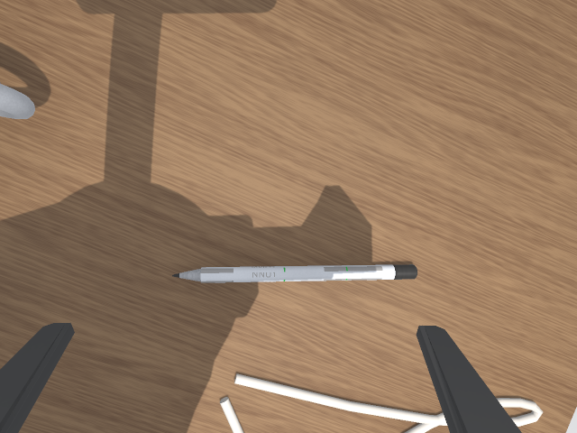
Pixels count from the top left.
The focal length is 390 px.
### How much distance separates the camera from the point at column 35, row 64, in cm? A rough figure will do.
21 centimetres.

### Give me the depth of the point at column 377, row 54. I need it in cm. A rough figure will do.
23 centimetres.

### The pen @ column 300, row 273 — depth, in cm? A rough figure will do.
22 centimetres.

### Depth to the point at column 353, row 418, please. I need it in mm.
236 millimetres.

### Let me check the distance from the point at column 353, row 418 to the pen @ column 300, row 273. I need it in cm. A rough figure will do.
10 centimetres.

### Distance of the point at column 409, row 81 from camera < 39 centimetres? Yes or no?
Yes.

